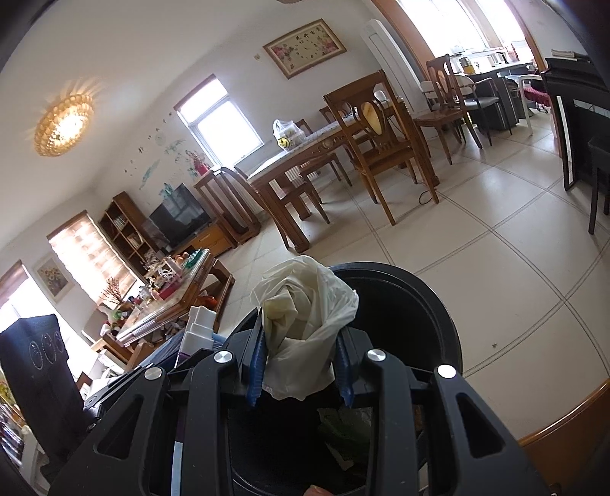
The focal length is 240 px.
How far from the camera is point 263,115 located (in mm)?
2849

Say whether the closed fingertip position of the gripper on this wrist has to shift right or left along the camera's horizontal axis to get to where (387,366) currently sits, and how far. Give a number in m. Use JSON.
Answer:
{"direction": "right", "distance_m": 0.029}

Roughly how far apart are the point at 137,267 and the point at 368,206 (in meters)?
4.320

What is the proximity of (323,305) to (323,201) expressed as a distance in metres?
2.778

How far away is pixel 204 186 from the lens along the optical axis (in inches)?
121.32

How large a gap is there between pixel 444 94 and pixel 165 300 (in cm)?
329.0

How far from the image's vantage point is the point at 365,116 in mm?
1214

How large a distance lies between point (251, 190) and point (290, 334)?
2112 mm

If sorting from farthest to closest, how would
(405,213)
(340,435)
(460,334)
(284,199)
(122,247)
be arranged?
(122,247)
(284,199)
(405,213)
(460,334)
(340,435)

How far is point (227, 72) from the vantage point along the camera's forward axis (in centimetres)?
247.7

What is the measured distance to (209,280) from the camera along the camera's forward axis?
7.914ft

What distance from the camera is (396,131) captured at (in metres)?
1.349

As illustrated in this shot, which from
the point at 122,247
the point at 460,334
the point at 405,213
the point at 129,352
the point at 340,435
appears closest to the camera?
the point at 340,435

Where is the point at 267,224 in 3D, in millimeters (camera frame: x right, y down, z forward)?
(-457, -452, 3349)

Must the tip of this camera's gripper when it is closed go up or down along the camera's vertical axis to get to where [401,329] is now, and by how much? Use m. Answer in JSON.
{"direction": "down", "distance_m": 0.038}

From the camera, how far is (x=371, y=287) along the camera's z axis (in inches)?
9.33

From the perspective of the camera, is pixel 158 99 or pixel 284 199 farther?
pixel 158 99

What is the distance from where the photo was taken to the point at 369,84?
3.438 ft

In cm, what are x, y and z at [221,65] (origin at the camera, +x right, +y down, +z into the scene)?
(-111.2, -273.7, 240.0)

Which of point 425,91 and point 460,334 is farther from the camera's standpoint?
point 425,91

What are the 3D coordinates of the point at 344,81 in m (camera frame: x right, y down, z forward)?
(0.616, -2.394, 2.532)

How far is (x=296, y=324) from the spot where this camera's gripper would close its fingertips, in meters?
0.028

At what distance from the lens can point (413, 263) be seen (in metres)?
1.201

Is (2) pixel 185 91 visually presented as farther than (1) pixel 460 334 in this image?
Yes

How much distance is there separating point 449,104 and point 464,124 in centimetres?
69.7

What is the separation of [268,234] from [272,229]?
0.304 ft

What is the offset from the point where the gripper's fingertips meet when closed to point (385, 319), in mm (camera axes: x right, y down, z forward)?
(92, 32, 106)
